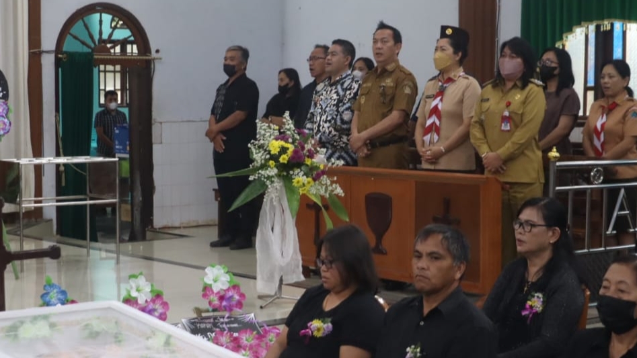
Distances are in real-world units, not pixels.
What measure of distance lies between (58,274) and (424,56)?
429cm

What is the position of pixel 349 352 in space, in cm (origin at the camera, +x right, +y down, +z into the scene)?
(10, 58, 349)

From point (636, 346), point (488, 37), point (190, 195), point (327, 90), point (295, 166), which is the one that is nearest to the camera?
point (636, 346)

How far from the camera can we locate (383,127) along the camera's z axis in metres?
7.30

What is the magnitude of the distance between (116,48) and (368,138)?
5320 millimetres

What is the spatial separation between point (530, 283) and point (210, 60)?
8.09 m

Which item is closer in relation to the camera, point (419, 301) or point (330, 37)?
point (419, 301)

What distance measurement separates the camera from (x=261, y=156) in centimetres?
652

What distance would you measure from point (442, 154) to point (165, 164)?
5.02 meters

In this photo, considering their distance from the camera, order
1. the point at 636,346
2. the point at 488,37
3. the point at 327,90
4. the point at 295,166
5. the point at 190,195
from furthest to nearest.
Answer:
the point at 190,195, the point at 488,37, the point at 327,90, the point at 295,166, the point at 636,346

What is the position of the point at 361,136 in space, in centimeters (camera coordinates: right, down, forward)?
(30, -30, 742)

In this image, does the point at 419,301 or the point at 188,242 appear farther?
the point at 188,242

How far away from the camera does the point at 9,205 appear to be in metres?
9.77

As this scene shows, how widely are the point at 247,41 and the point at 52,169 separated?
2.70 m

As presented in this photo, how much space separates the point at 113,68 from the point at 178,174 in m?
2.60

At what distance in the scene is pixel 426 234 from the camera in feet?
11.2

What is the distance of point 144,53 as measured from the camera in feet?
36.1

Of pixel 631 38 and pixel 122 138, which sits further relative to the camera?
pixel 122 138

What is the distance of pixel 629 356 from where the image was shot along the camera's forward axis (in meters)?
3.12

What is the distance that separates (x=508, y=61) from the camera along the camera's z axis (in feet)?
21.3

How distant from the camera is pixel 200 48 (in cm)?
1147

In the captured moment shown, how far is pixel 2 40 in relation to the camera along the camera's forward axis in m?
9.94

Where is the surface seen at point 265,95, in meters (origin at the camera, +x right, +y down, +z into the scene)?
(-0.61, -0.96, 12.00)
